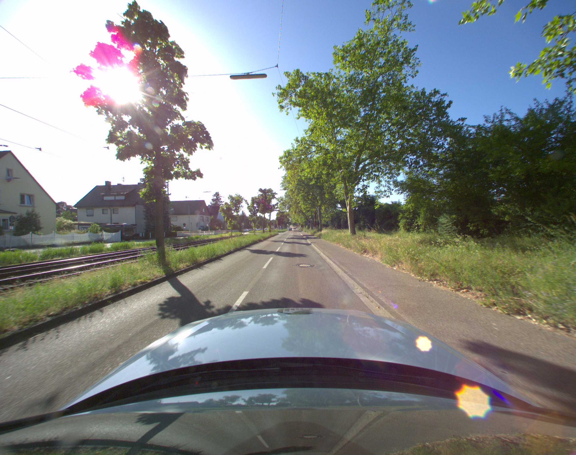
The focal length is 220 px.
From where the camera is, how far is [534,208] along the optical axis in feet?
29.1

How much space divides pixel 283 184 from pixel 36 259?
163 feet

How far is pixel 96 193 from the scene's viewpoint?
1723 inches

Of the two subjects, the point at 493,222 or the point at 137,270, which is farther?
the point at 493,222

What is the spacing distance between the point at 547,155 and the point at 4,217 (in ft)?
137

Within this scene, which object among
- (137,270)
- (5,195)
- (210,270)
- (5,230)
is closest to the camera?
(137,270)

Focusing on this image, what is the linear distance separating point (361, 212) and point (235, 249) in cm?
1941

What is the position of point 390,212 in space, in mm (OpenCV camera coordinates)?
(10617, -1425, 23302)

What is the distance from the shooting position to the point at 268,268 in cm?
806

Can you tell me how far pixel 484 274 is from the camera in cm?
460

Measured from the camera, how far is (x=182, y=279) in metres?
6.52

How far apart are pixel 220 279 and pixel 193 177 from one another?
6246 millimetres

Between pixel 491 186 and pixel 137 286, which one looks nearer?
pixel 137 286

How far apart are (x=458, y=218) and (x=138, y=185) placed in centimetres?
5371

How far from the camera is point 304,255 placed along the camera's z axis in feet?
39.5

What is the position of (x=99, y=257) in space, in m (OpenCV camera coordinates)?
(-11.87, 1.87, 13.25)

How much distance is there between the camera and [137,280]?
5741 millimetres

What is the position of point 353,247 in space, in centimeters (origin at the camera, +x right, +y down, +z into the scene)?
(329, 111, 1148)

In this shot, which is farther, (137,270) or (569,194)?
(569,194)

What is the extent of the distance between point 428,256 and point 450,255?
0.63 m

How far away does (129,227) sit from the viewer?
32501 mm

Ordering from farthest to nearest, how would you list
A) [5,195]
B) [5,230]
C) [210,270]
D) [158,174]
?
[5,195] → [5,230] → [158,174] → [210,270]

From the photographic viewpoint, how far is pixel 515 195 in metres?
9.92
